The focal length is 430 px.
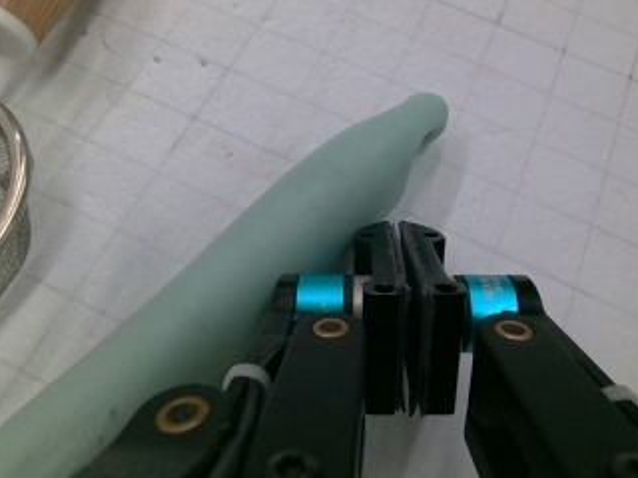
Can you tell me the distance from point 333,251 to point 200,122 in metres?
0.068

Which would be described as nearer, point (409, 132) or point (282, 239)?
point (282, 239)

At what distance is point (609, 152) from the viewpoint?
0.128 meters

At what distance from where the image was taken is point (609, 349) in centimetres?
10.9

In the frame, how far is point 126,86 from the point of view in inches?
5.33

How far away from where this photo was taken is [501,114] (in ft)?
0.434

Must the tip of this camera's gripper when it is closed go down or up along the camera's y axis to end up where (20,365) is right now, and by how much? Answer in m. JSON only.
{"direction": "down", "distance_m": 0.023}

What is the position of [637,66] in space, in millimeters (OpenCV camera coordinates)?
(108, -59, 138)

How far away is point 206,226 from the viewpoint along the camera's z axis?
12.1 centimetres

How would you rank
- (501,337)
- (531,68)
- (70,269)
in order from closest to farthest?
(501,337) → (70,269) → (531,68)

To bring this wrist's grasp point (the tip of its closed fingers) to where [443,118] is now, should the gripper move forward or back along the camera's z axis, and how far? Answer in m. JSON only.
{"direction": "forward", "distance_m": 0.018}

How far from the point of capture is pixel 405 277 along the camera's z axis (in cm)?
8.2

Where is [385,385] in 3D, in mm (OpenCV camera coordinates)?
(12, 26, 75)

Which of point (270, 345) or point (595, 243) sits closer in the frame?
point (270, 345)

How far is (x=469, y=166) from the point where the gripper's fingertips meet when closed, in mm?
42

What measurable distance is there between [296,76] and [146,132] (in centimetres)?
4.8

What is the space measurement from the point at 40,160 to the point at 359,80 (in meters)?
0.096

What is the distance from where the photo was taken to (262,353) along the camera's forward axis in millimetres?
69

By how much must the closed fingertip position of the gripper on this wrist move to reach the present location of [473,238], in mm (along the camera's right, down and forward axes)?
(25, -8, 7)

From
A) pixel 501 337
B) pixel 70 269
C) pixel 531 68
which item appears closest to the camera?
pixel 501 337

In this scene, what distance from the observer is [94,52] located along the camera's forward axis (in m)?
0.139

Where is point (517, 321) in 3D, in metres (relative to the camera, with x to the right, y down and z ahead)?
(0.033, 0.014, 0.069)

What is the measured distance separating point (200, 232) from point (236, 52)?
61 millimetres

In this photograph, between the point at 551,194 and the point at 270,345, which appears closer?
the point at 270,345

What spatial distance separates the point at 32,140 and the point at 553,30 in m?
0.169

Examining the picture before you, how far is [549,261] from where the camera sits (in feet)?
0.383

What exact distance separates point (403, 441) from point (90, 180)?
10.9cm
